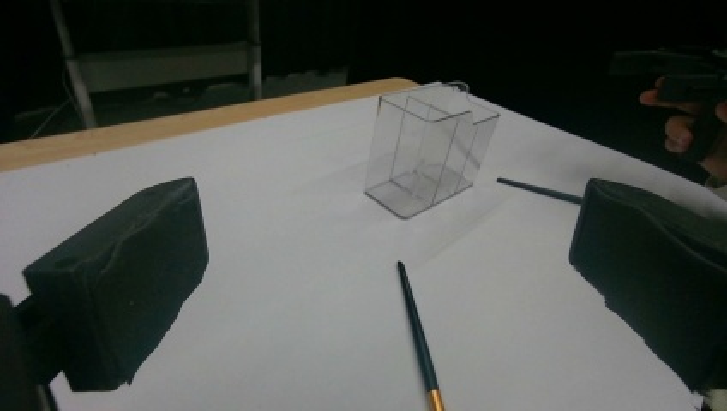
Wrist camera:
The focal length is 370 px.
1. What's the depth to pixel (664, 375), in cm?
approximately 25.2 centimeters
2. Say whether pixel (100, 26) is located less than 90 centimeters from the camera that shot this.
no
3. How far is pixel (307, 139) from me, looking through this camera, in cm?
approximately 46.9 centimeters
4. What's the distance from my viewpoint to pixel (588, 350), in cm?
approximately 26.1 centimeters
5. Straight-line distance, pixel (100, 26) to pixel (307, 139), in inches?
approximately 75.4 inches
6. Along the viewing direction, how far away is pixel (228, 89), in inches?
approximately 88.7 inches
